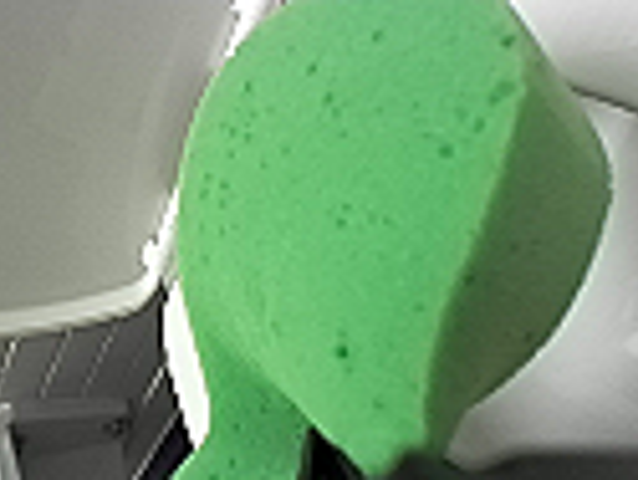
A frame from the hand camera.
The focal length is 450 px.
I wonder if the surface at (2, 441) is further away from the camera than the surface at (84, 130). Yep
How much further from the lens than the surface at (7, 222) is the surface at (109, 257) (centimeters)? It's 4.2 cm farther away.
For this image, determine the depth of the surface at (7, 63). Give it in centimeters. The depth is 22.8 cm.
